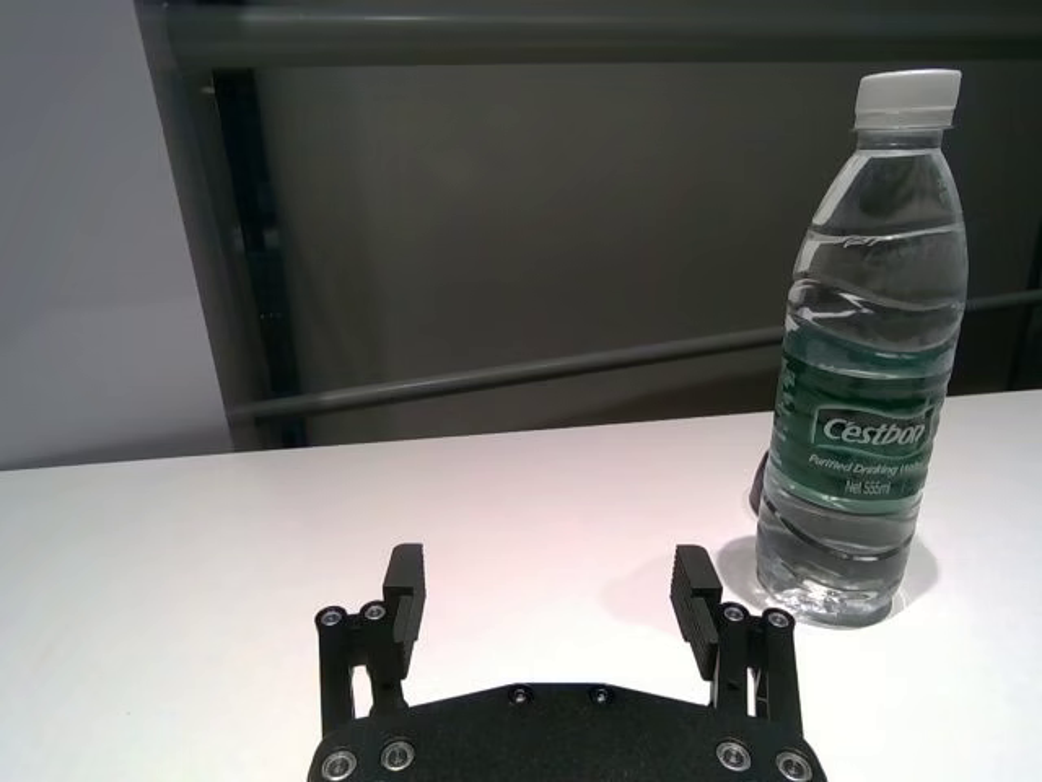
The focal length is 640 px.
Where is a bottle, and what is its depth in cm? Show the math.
Location: (863, 373)
Edge pixels: (812, 623), (922, 71)
Size in pixels = sqrt((922 - 812)**2 + (623 - 71)**2) = 563 px
Actual size ~ 22.2 cm
Depth = focal length * actual size / size in pixels = 640 * 22.2 / 563 = 25.2 cm
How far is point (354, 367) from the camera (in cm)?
89.8
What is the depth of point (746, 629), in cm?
13.8
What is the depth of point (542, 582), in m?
0.32
